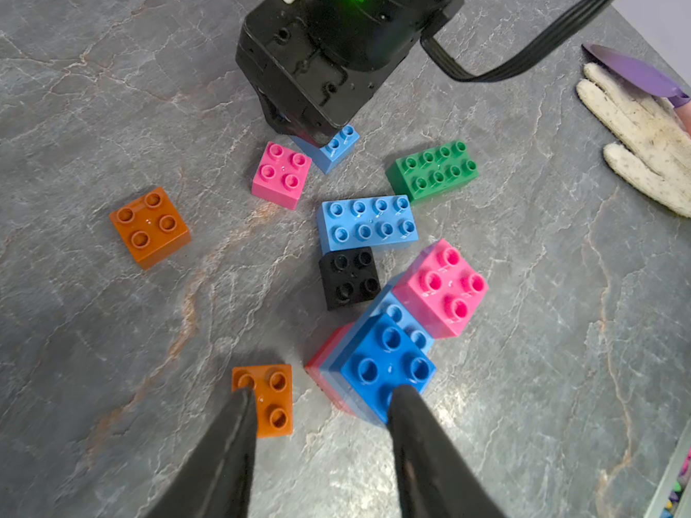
The gap between the jaw tips and the orange square at (270, 378) is about 10 centimetres.
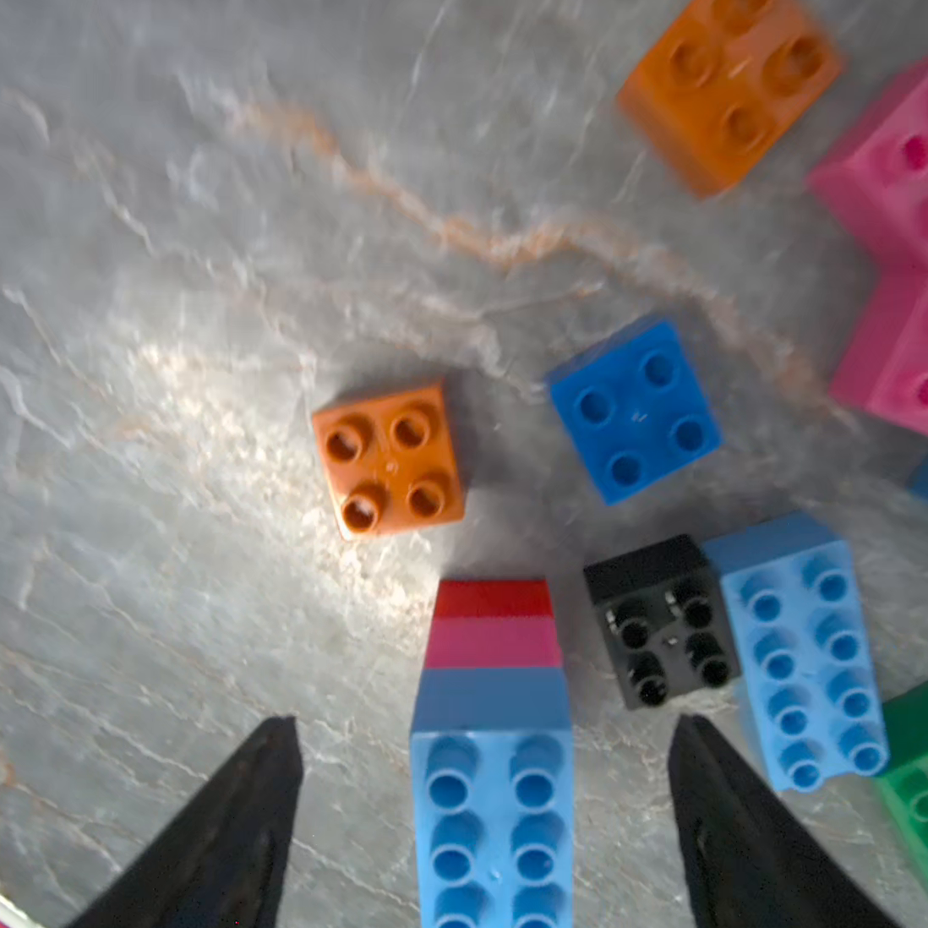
The gap between the jaw tips and the light blue brick at (810, 704) is about 10 centimetres.
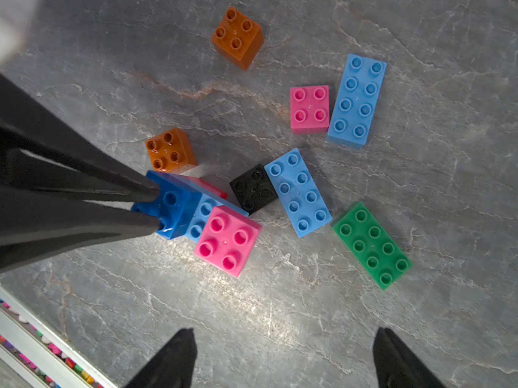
The gap between the jaw tips and the pink square at (228, 235) is about 8 centimetres.
